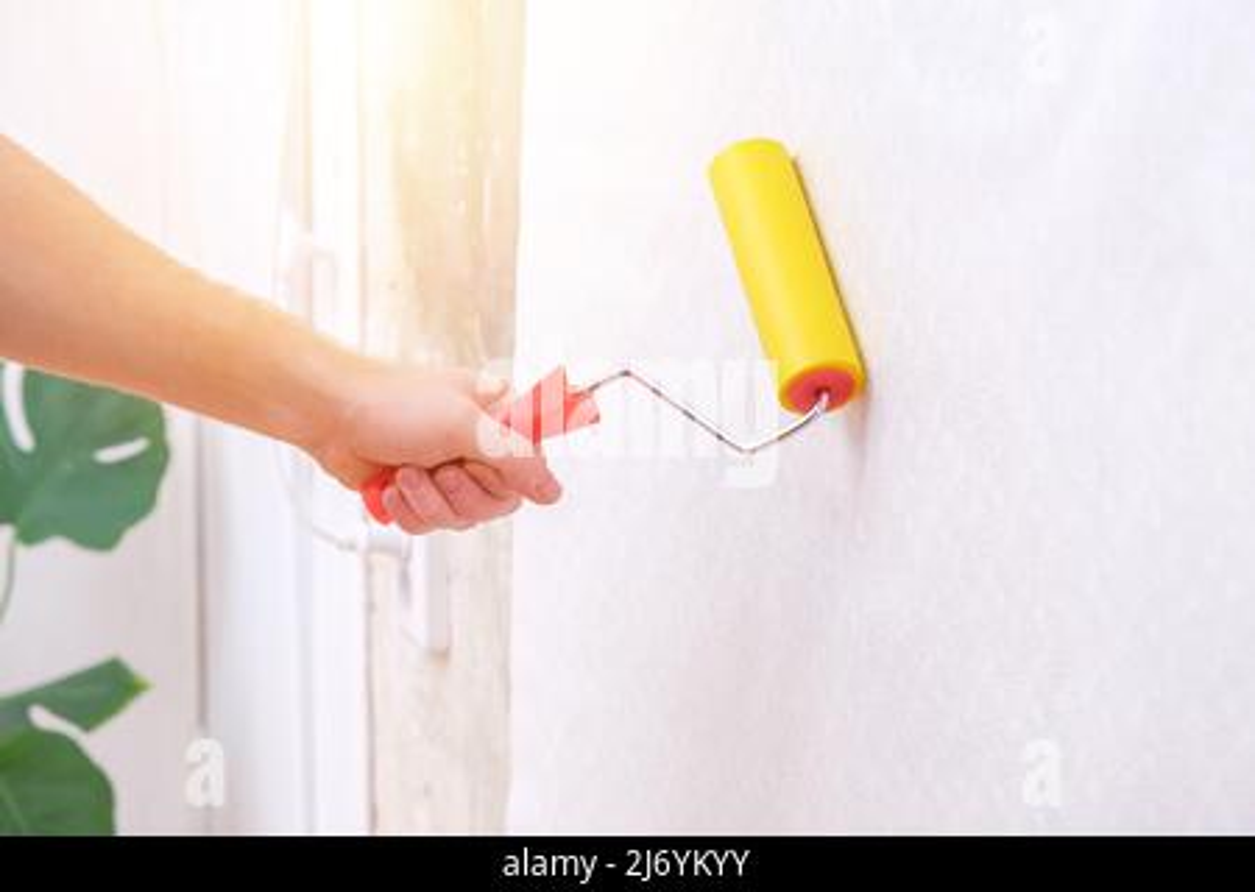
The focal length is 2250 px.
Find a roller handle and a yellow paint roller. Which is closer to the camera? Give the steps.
Roller handle: pixel (517, 416), depth ≈ 124.4 cm
Yellow paint roller: pixel (776, 313), depth ≈ 108.7 cm
Compare the depths: 108.7 < 124.4
Answer: yellow paint roller
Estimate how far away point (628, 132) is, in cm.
130.6
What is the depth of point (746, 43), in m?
1.163
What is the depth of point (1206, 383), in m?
0.889
